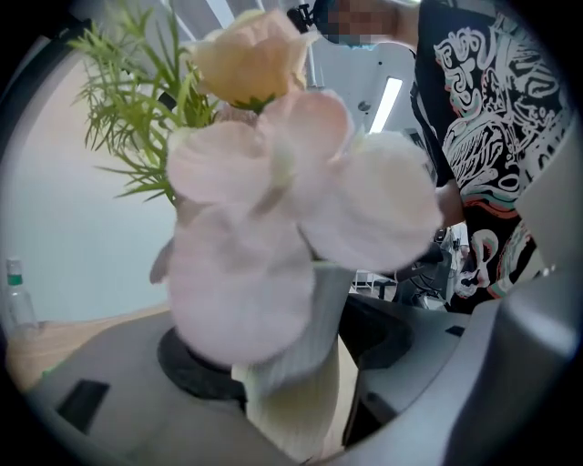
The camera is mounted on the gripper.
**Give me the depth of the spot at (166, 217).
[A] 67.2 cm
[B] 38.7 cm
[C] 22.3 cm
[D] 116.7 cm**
A

